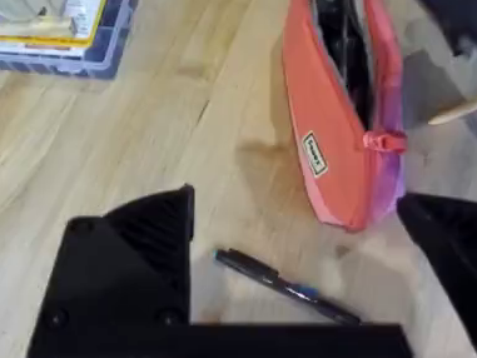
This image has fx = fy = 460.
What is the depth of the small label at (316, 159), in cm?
40.2
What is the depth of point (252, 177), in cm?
42.8
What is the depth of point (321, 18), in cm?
44.0
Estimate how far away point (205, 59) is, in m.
0.48
